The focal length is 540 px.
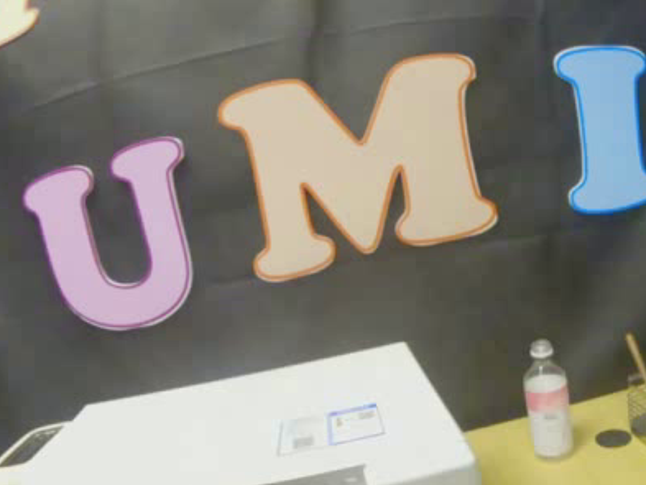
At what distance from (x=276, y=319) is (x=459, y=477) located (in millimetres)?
470

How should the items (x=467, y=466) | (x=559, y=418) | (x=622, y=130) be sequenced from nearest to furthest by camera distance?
1. (x=467, y=466)
2. (x=559, y=418)
3. (x=622, y=130)

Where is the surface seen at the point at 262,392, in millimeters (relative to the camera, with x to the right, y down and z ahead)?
(-69, 168, 527)

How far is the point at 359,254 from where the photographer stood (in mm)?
744

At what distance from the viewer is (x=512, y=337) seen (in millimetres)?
758

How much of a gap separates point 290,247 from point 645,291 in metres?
0.560

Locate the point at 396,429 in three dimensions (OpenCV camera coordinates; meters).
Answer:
(0.052, 0.164, 0.387)

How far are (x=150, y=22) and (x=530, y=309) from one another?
78.1 centimetres

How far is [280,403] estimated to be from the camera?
487 millimetres

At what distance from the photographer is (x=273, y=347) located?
30.21 inches

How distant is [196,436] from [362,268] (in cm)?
37.9

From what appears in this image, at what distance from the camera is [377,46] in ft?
2.292

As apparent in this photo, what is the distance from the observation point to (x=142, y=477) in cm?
38.5

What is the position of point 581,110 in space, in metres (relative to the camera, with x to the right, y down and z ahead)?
(0.362, -0.234, 0.699)

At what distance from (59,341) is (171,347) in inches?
8.31

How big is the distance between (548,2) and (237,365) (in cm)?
76.6

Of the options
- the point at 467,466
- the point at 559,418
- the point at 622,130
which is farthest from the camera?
the point at 622,130

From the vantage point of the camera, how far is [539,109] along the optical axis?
701 millimetres

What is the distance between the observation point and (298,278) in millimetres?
751

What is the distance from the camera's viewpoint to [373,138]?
2.342 feet

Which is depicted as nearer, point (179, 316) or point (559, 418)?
point (559, 418)

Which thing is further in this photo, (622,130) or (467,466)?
(622,130)

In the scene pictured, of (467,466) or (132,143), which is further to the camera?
(132,143)
